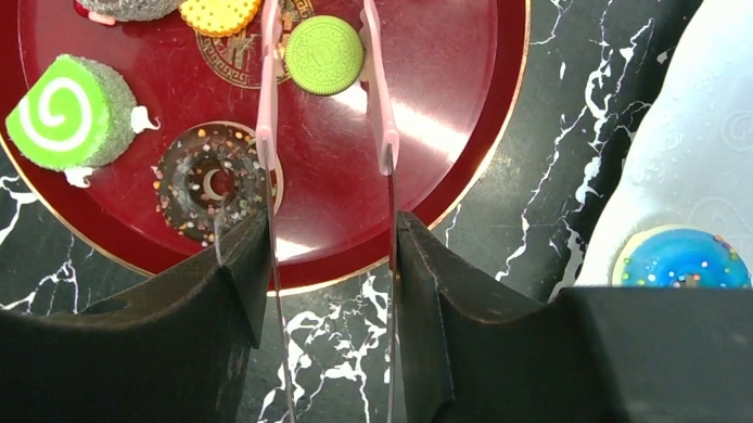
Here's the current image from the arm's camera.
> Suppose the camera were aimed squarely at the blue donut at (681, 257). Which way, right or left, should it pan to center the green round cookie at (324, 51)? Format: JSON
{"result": "left"}
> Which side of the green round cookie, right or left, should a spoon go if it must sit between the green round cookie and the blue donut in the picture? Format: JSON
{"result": "right"}
